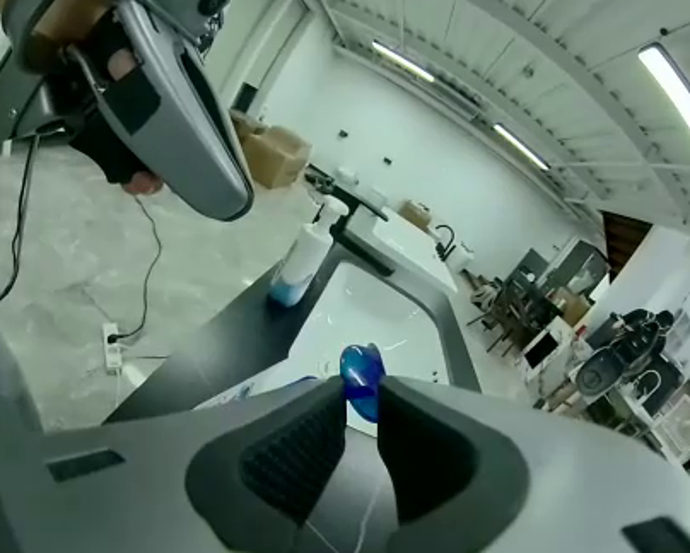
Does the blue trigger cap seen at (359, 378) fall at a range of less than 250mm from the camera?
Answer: yes
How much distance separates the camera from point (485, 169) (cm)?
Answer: about 427.4cm
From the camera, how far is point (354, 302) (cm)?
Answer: about 64.6cm
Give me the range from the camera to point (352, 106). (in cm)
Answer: about 434.5cm
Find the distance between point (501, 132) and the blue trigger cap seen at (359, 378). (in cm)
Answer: about 470.7cm
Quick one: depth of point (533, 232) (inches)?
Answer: about 175.6in
